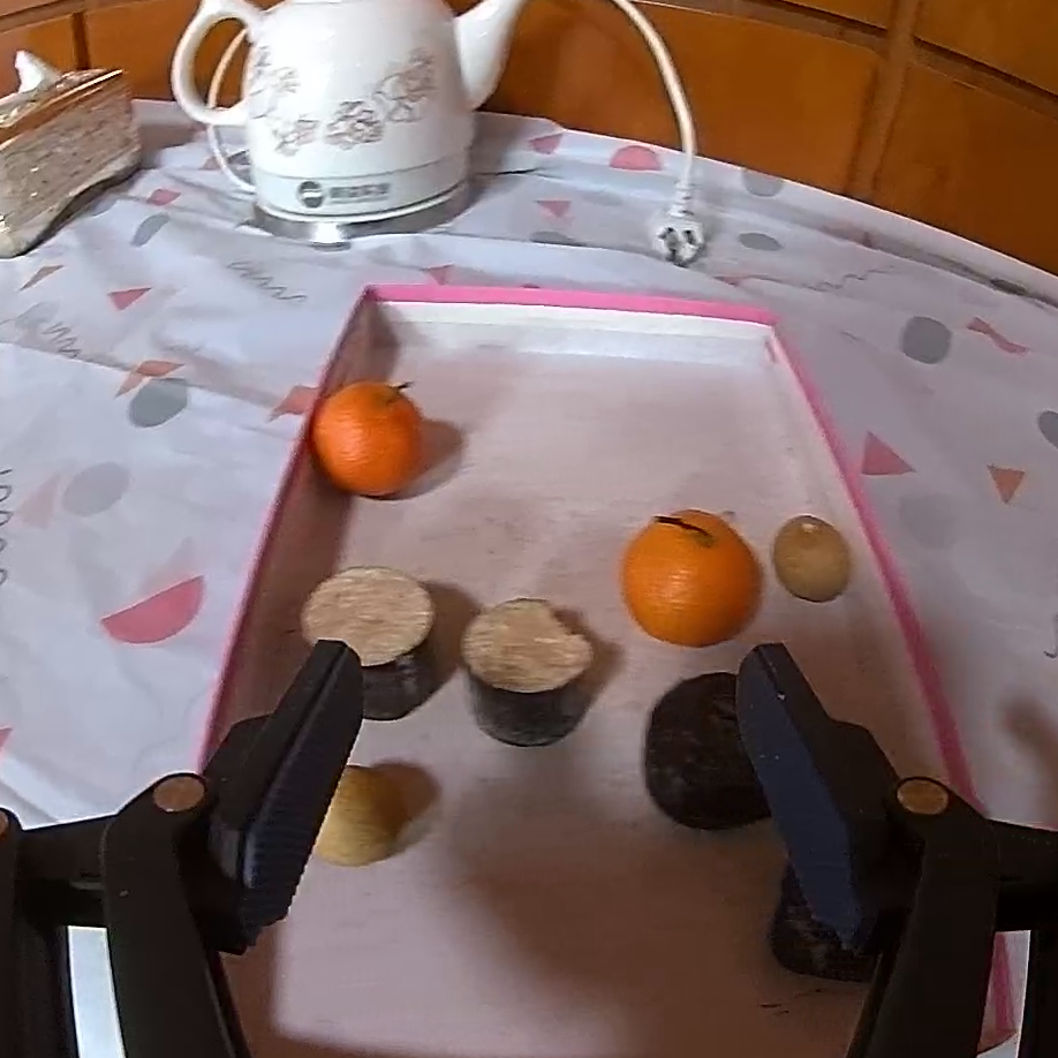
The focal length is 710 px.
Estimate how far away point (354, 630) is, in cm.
17.1
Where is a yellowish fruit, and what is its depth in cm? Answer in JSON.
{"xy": [361, 814], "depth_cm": 14.0}
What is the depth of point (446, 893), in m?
0.147
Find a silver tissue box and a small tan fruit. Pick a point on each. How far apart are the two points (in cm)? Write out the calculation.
Silver tissue box: pixel (30, 163), depth ≈ 37.3 cm
Small tan fruit: pixel (810, 557), depth ≈ 21.1 cm
Gap across the image ≈ 51.4 cm
Depth gap = 37.3 - 21.1 = 16.2 cm
Total distance = √(gap across the image² + depth gap²) = √(51.4² + 16.2²) = 53.9 cm
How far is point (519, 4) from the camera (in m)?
0.362
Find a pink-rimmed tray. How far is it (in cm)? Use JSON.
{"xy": [808, 422], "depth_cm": 26.3}
